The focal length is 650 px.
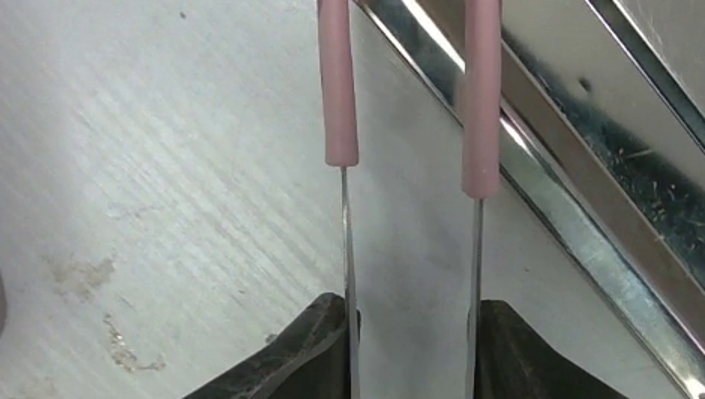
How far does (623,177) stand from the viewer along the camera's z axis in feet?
0.495

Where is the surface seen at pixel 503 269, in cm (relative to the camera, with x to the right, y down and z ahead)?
(3.8, 1.7, 15.9)

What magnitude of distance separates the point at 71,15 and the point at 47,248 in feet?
0.189

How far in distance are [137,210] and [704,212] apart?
14.0 centimetres

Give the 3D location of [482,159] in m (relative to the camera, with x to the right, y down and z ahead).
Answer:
(0.024, -0.007, 0.120)

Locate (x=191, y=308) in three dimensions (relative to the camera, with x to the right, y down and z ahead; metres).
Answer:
(-0.041, 0.028, 0.171)

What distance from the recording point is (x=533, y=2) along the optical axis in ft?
0.483

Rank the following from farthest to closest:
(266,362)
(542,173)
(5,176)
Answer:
1. (5,176)
2. (542,173)
3. (266,362)

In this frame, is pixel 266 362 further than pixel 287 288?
No

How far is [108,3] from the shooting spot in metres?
0.161

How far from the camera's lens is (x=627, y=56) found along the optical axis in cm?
14.6

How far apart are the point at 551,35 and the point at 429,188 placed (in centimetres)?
4.5

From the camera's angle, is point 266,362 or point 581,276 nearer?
point 266,362

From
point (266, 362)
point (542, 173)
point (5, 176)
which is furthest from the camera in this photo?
point (5, 176)

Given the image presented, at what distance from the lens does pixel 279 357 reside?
0.103 m

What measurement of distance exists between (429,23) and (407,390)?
3.61 inches

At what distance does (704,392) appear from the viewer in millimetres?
155

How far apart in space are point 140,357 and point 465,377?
0.085 meters

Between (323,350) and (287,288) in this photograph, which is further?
(287,288)

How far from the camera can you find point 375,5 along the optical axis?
0.151 metres

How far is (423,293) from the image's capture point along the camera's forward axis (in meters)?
0.162

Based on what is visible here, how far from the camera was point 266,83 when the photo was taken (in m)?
0.159

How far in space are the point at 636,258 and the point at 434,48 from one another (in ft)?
0.230
